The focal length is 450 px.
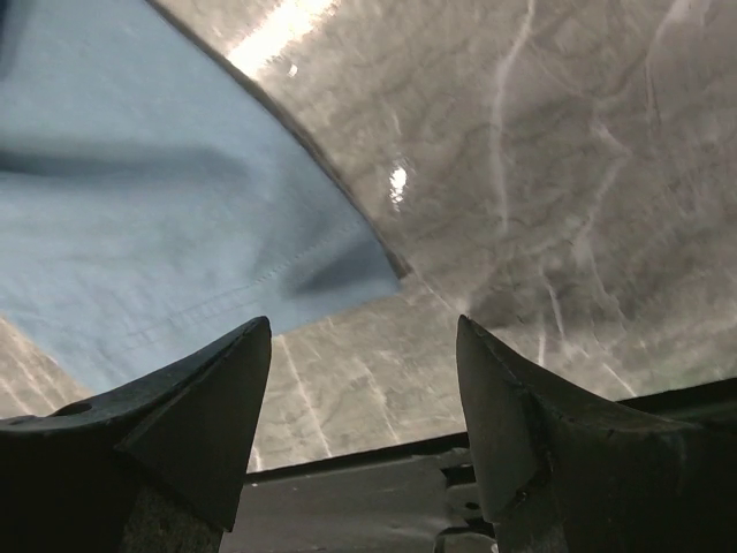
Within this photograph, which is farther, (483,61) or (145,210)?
(145,210)

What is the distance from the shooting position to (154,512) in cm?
7.5

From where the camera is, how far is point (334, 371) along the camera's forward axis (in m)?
0.187

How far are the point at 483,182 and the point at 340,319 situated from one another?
7.5 centimetres

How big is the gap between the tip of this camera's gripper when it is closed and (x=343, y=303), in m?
0.018

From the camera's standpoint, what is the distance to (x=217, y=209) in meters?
0.155

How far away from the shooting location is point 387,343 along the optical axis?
0.170 meters

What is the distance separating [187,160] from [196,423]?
0.091 m

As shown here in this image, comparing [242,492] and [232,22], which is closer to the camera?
[232,22]

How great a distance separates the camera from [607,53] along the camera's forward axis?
0.101 meters

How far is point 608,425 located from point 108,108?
161 mm

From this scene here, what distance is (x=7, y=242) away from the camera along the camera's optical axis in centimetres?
19.4

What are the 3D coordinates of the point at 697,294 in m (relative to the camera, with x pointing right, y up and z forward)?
(0.091, -0.006, 0.128)

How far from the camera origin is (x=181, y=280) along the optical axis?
0.589 feet

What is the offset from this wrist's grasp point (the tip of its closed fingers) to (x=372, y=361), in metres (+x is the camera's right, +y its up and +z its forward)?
(0.003, -0.016, 0.028)

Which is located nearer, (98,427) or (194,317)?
(98,427)

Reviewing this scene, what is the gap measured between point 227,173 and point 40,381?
0.684 feet

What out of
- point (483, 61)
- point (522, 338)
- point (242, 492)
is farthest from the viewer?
point (242, 492)

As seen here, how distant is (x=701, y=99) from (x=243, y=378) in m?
0.130

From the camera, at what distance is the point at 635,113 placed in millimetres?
107

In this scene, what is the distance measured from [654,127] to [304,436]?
7.46 inches

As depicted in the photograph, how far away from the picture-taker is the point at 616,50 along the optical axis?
101mm

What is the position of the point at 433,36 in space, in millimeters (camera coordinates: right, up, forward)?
(13, 57, 109)

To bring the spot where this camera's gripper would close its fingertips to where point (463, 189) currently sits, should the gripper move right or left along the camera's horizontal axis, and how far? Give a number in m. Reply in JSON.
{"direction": "right", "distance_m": 0.030}

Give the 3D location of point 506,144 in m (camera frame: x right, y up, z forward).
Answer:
(0.034, 0.034, 0.118)

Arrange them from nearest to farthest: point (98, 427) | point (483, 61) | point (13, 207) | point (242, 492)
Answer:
point (98, 427) → point (483, 61) → point (13, 207) → point (242, 492)

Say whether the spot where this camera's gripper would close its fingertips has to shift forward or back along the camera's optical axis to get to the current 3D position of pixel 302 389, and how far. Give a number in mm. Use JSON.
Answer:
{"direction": "forward", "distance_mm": 50}
